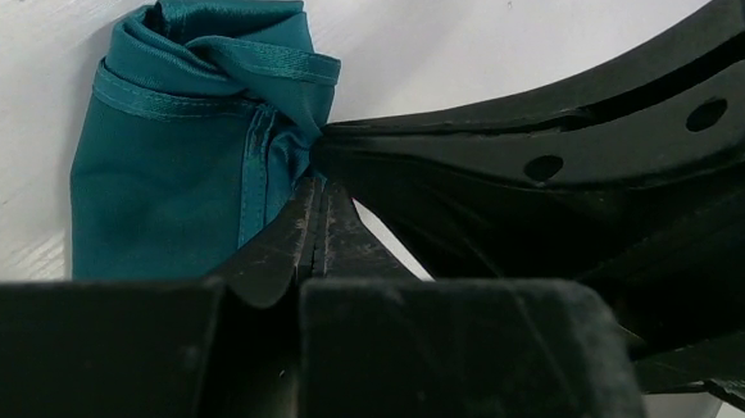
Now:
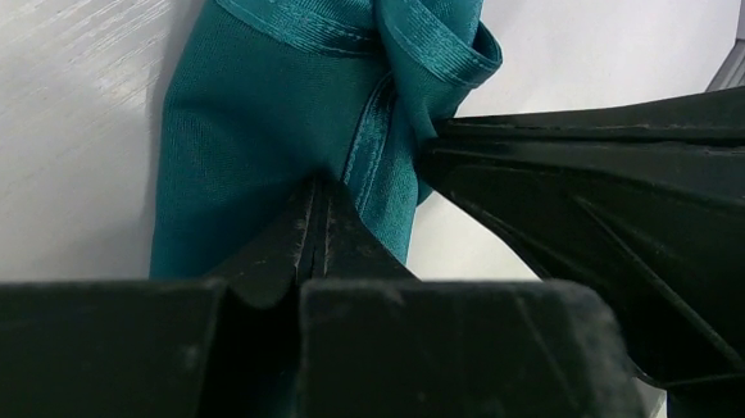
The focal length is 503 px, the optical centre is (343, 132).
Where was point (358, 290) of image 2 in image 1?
on the gripper
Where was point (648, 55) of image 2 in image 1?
hidden
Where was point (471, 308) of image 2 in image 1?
on the gripper
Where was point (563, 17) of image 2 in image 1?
[492, 53]
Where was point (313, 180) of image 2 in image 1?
moved
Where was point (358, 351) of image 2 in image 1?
on the gripper
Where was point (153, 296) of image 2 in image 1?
on the gripper
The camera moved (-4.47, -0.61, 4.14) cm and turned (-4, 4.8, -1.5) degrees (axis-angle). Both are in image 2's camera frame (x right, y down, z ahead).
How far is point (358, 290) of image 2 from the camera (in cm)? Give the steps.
Same point in image 1: it moves with the camera, so can't triangulate
Estimated depth ≈ 3.4 cm
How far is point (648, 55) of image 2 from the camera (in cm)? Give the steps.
Same point in image 1: hidden, so can't triangulate
Estimated depth ≈ 33.7 cm
